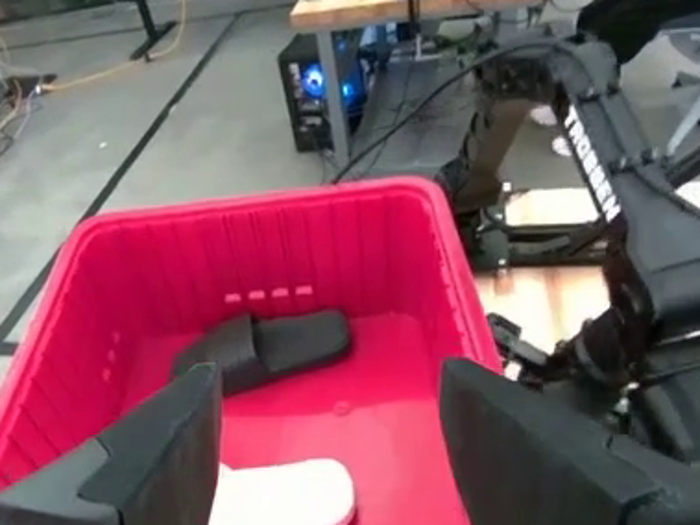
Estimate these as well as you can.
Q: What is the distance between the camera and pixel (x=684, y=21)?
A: 236 cm
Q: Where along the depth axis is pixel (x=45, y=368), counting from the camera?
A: 55 cm
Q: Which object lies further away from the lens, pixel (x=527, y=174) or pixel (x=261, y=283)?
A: pixel (x=527, y=174)
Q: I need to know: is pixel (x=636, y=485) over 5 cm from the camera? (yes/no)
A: yes
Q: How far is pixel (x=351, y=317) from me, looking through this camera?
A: 82 cm
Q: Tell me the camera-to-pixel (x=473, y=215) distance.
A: 83 cm
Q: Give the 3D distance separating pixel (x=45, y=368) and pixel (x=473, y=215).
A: 56 cm
